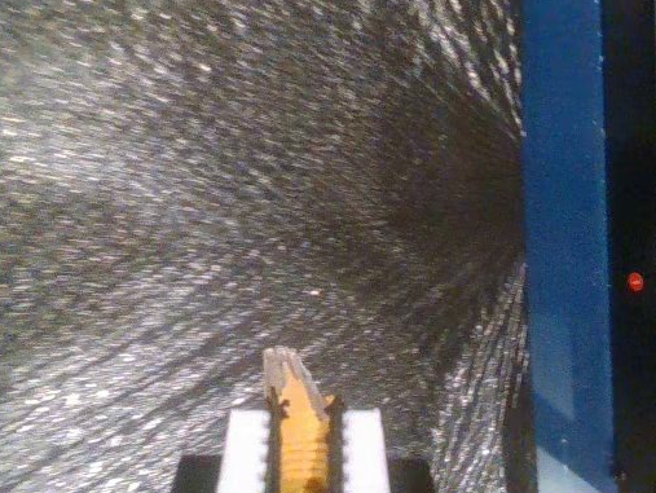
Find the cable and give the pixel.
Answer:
(303, 444)

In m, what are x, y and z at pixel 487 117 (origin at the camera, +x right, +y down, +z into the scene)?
(0.082, -0.067, 0.410)

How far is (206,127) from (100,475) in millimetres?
159

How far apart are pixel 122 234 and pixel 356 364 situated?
12.8 centimetres

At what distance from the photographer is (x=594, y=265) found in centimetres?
48.1

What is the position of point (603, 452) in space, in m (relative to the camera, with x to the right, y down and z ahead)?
(0.172, 0.128, 0.496)

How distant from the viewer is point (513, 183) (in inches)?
16.52

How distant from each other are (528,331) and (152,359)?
0.20 metres

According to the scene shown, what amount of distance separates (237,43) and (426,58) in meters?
0.10

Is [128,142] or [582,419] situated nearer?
[128,142]

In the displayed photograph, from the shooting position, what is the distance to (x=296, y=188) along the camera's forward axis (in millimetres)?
370

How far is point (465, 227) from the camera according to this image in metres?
0.41

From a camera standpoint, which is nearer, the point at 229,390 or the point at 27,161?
the point at 27,161

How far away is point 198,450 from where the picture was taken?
0.22 metres

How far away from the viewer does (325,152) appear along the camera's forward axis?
0.38 meters

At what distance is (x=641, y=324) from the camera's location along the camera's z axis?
0.47 m

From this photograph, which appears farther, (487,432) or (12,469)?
(487,432)

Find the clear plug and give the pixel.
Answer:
[284,372]

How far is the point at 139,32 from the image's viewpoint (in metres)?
0.34
